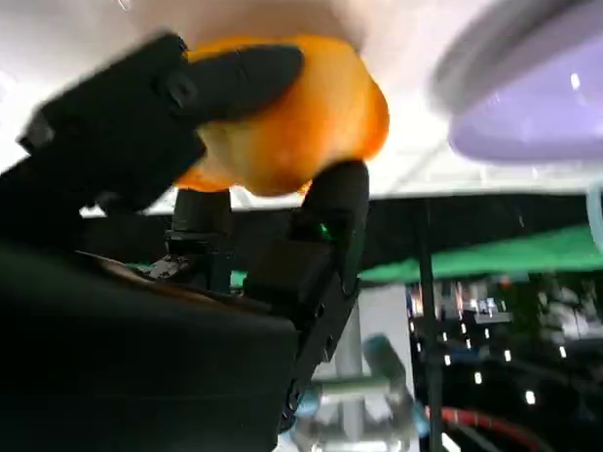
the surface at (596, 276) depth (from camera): 4.2 metres
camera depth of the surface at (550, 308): 4.3 metres
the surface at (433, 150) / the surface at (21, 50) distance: 0.3 metres
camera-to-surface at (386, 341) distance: 1.4 metres
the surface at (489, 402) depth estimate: 4.3 metres
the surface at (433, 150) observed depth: 0.3 metres
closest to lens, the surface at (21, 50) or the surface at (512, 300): The surface at (21, 50)
